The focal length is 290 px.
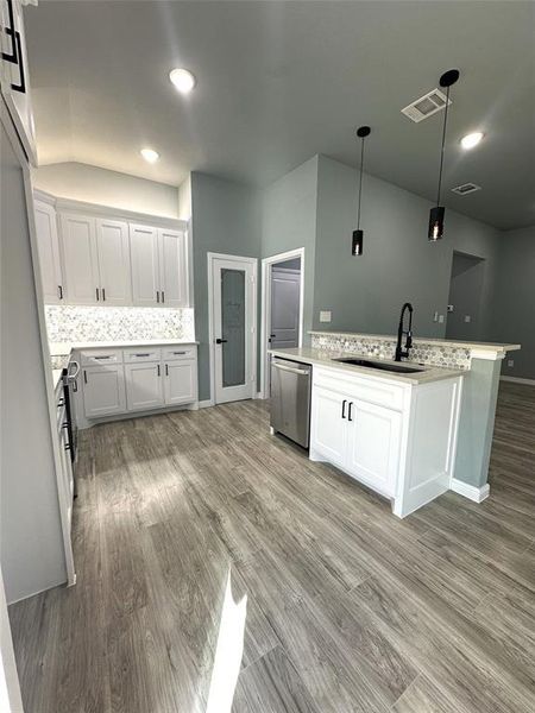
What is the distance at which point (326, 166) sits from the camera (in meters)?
3.34

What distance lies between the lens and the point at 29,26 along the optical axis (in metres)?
1.82

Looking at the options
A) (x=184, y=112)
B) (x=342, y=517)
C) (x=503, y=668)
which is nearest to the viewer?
(x=503, y=668)

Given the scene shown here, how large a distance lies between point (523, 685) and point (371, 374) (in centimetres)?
148

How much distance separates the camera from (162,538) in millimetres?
1782

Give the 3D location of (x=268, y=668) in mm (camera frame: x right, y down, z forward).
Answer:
(2, 1219, 1143)

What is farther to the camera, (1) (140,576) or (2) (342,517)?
(2) (342,517)

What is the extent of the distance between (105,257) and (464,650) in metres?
4.38

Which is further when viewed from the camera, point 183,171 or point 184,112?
point 183,171

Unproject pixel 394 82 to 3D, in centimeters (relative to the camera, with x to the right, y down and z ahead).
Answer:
(98, -212, 226)

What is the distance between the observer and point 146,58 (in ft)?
6.72

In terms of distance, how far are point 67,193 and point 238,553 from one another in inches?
171

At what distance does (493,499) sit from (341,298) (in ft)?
8.03

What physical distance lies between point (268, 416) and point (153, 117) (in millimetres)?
3380

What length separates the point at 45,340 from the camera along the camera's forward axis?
53.2 inches

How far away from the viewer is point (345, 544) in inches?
68.9

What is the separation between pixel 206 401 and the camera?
417 centimetres

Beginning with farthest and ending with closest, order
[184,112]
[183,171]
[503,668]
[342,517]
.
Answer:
[183,171] > [184,112] > [342,517] > [503,668]

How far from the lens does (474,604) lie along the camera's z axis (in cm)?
141

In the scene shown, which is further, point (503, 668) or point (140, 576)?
point (140, 576)

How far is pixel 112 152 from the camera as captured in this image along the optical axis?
3326 millimetres

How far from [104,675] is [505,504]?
2.57 metres

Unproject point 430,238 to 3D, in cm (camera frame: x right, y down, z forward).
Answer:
(126, -91, 226)
